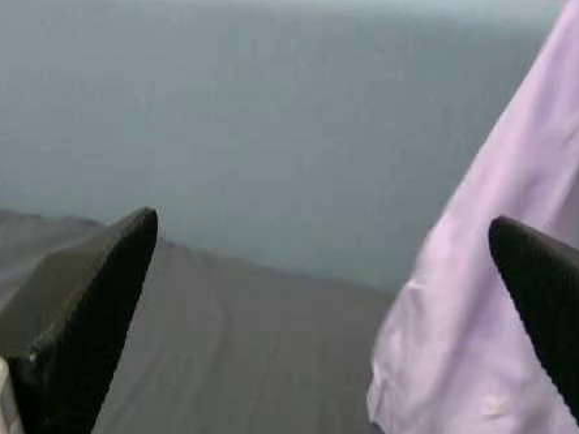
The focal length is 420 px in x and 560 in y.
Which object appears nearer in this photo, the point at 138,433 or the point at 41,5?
the point at 138,433

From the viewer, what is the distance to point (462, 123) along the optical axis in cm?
67.7

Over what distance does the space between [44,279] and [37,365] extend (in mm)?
21

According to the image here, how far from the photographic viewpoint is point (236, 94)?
73.4cm

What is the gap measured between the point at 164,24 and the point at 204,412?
0.51m

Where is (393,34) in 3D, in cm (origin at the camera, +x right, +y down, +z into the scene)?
(16.0, -21.3, 66.9)

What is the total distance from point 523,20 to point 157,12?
58.2cm

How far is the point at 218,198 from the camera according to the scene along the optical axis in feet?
2.58

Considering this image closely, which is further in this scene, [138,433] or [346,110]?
[346,110]

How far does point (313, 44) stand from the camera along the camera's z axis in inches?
27.28

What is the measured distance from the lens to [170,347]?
52.6 cm

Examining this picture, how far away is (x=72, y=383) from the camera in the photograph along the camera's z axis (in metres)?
0.08

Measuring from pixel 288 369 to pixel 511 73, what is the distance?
0.47 metres

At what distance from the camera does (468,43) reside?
0.65 m

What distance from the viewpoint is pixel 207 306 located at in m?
0.61

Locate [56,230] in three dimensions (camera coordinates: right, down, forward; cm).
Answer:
(-41.8, 1.8, 75.9)

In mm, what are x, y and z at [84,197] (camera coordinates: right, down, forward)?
(-408, -29, 841)

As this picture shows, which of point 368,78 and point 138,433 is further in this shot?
point 368,78

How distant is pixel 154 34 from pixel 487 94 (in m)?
0.55

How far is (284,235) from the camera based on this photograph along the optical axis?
77.8 cm

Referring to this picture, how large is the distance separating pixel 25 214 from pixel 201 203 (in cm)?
39.2
